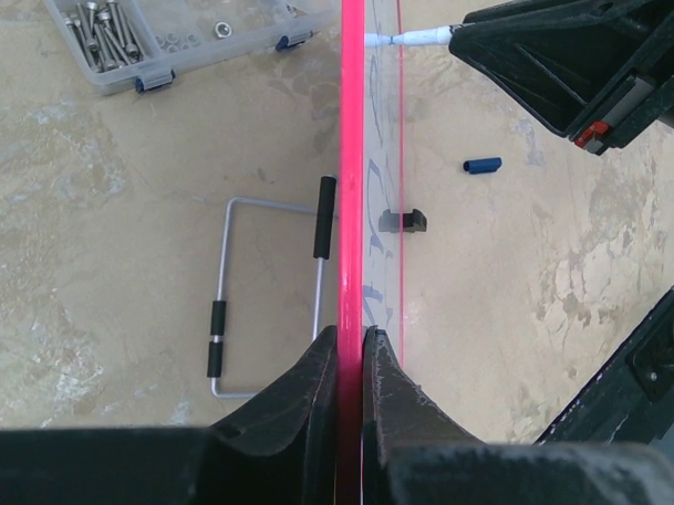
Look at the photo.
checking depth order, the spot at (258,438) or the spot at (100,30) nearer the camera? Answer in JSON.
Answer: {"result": "spot at (258,438)"}
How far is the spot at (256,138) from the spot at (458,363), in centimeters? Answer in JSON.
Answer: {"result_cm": 27.4}
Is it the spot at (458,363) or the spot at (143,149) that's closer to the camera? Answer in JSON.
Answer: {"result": "spot at (143,149)"}
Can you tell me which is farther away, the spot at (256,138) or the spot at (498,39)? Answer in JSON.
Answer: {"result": "spot at (256,138)"}
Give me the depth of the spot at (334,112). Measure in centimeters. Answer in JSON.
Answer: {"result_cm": 42.2}
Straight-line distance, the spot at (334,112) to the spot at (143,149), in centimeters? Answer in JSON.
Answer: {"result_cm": 15.9}
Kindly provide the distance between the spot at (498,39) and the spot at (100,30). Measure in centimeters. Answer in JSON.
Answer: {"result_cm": 27.9}
